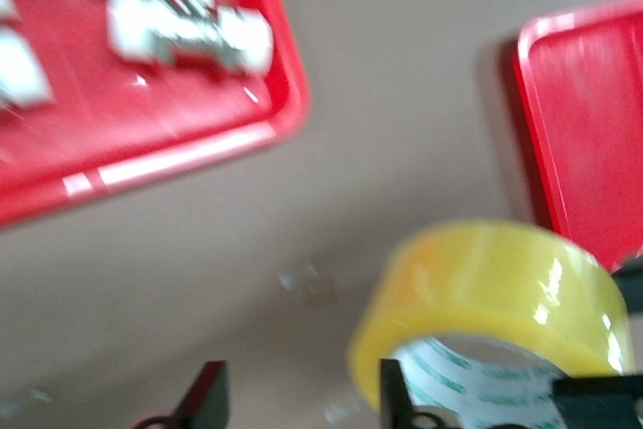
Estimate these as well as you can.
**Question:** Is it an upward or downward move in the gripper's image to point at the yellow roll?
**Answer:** Up, in the camera frame.

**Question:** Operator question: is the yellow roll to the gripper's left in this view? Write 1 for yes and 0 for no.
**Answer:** 0

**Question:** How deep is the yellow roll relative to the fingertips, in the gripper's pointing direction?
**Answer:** Around 5.1 cm forward.

